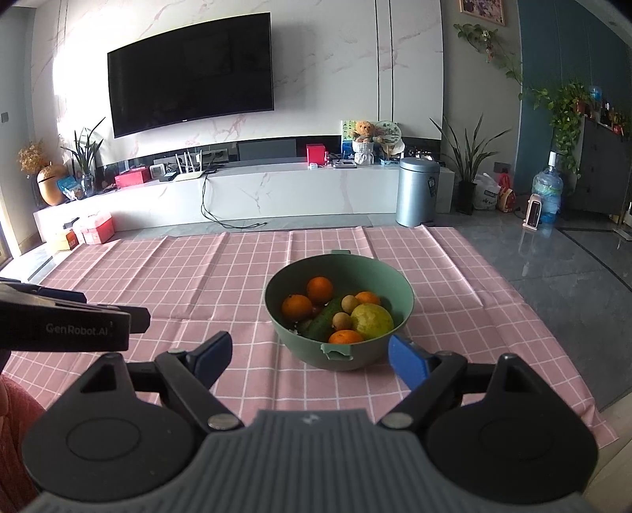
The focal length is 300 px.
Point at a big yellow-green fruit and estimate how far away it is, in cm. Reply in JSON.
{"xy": [371, 319], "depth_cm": 35.8}
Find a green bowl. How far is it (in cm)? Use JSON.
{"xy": [352, 273], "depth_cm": 46.2}
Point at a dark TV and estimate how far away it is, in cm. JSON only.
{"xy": [211, 68], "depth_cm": 148.7}
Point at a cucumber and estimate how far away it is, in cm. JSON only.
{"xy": [319, 330], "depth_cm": 36.1}
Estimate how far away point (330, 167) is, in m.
1.785
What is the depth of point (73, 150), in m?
1.627
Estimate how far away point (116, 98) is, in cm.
149.2
